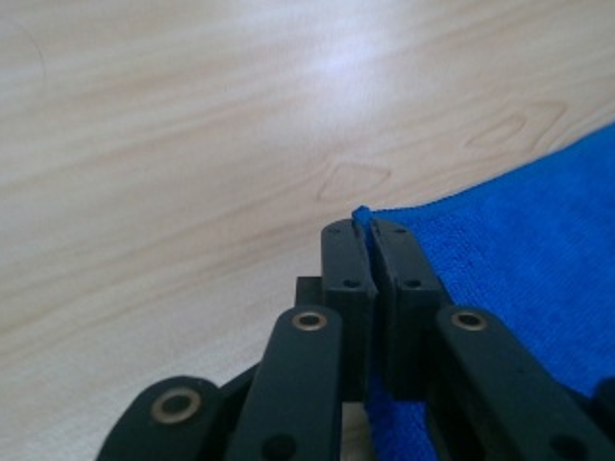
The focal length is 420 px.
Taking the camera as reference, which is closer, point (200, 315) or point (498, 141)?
point (200, 315)

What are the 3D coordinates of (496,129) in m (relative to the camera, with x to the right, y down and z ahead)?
(0.082, -0.043, 0.177)

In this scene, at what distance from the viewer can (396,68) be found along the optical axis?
7.66 inches

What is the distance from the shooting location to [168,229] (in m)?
0.140

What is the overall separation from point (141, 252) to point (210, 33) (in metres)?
0.120

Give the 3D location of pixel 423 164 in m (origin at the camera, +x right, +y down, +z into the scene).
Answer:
(0.046, -0.026, 0.163)

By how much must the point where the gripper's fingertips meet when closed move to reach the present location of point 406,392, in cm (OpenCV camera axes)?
(0.6, 2.3, -3.5)

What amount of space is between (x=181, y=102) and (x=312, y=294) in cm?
11.9

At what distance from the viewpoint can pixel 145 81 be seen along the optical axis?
0.584 feet

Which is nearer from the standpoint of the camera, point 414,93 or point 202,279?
point 202,279

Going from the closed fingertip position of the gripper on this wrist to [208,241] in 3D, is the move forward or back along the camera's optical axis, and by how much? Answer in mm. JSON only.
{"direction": "forward", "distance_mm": 25}

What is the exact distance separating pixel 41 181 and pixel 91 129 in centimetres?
2.8

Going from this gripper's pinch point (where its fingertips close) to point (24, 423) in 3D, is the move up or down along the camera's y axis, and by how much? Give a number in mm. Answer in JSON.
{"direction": "down", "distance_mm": 41}

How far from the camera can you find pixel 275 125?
0.554 feet

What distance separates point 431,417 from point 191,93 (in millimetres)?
155

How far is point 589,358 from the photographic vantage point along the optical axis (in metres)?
0.100

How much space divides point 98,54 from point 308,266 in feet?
0.452

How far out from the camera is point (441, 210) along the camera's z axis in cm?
14.1

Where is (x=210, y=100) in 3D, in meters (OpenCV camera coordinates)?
(-0.040, -0.054, 0.174)

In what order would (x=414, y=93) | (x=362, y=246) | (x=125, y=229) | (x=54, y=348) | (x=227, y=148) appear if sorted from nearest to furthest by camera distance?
(x=362, y=246) → (x=54, y=348) → (x=125, y=229) → (x=227, y=148) → (x=414, y=93)

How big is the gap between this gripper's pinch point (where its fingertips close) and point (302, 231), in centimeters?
3.4

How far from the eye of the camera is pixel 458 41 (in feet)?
0.689

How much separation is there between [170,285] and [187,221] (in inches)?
0.92

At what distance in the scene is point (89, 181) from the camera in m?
0.148

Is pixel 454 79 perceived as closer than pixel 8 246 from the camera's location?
No

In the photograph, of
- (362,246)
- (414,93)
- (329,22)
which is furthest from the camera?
(329,22)

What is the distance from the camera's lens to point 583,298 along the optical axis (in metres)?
0.130
